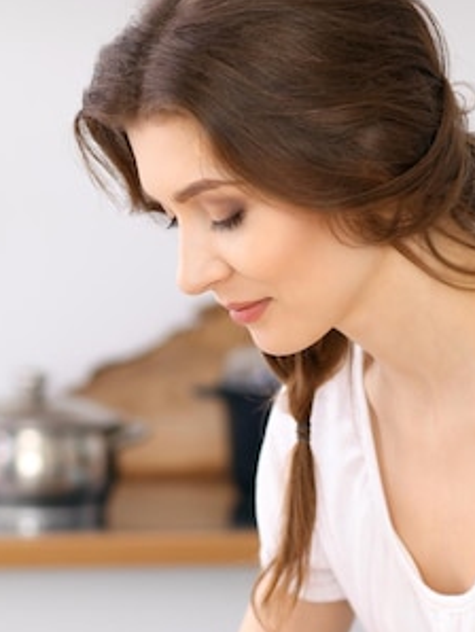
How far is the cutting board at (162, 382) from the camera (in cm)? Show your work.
Edge pixels: (208, 306), (208, 477)
Real size: about 27.2 cm
Size in pixels = 477 - 306 = 171 px
Focal length: about 2180 px
Depth = focal length * real size / size in pixels = 2180 * 27.2 / 171 = 346.8 cm
